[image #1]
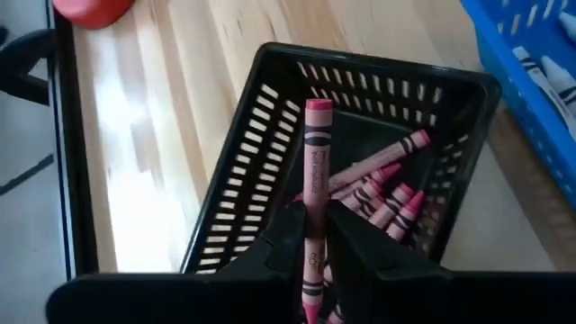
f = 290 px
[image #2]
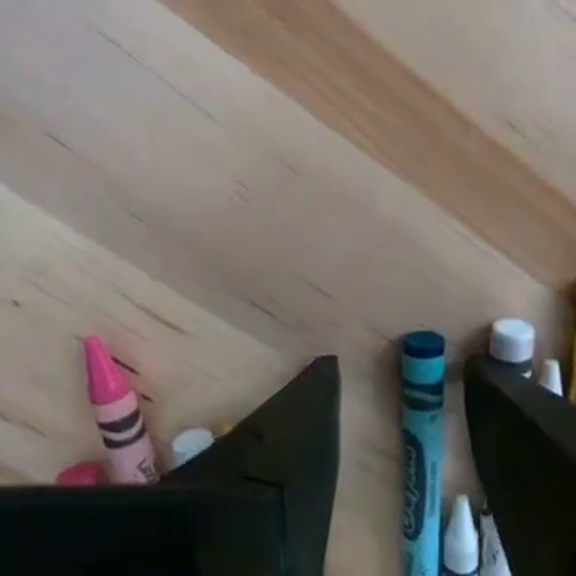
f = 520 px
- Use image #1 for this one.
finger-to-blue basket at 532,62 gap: 13.2 centimeters
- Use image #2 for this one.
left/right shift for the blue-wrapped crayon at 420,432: 0.2 centimeters right
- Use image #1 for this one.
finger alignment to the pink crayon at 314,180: 0.2 centimeters left / 1.8 centimeters up
